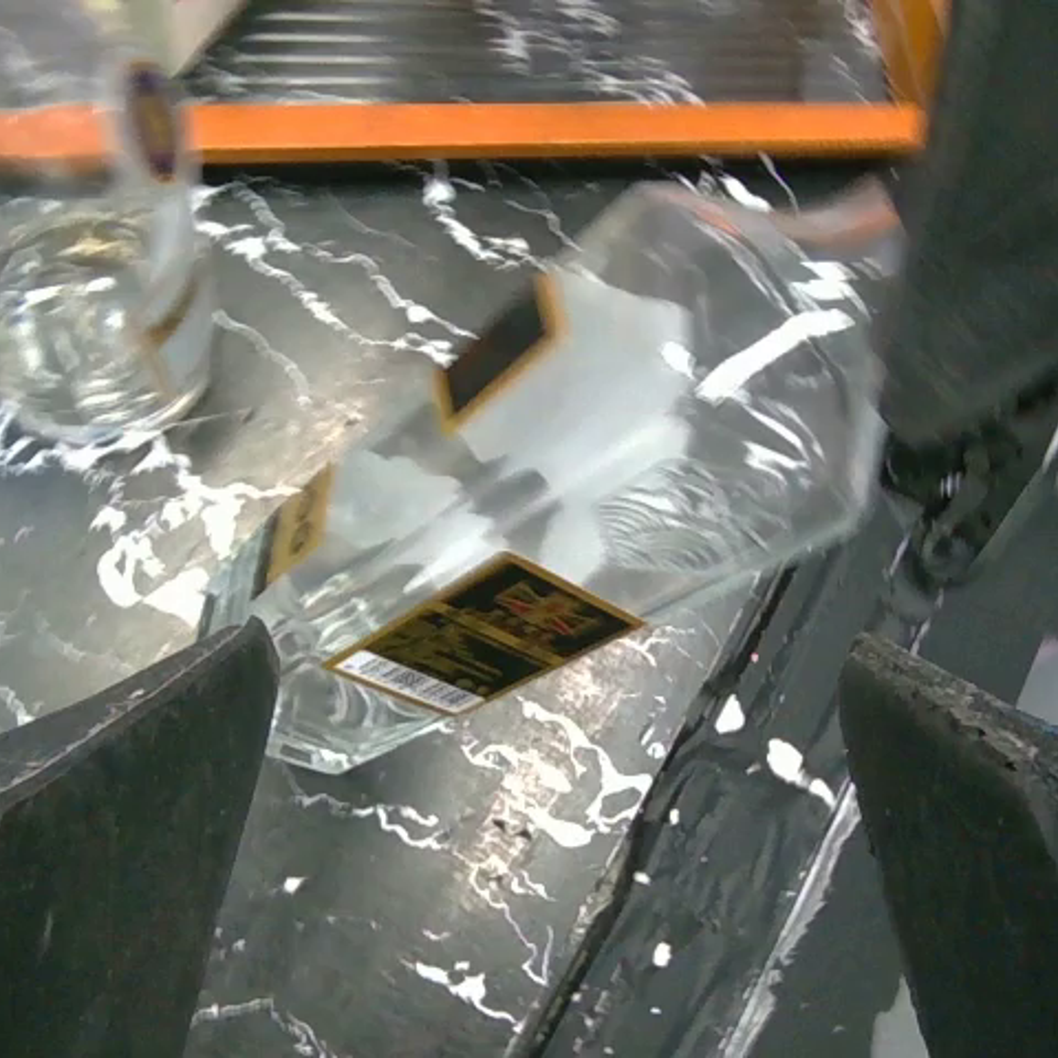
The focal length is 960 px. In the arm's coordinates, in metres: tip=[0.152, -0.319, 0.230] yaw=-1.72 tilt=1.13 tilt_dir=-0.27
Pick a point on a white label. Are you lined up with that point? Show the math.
White label: at (408, 684)
Spot straight below the gripper: (450, 697)
Offset right in the picture ~ -0.012 m
Offset up in the picture ~ 0.003 m
Picture right, in the arm's axes = (cos(yaw), sin(yaw)) = (cos(-1.72), sin(-1.72)) = (-0.149, -0.989)
Picture up, in the arm's axes = (-sin(yaw), cos(yaw)) = (0.989, -0.149)
Move = offset right * picture right + offset up * picture up = -0.012 * (-0.149, -0.989) + 0.003 * (0.989, -0.149) = (0.005, 0.011) m
New position = tip + move = (0.152, -0.319) + (0.005, 0.011) = (0.157, -0.308) m
Length of the move = sqrt(0.005**2 + 0.011**2) = 0.012 m
Lined up (within 0.02 m)? 0.012 < 0.02, so yes
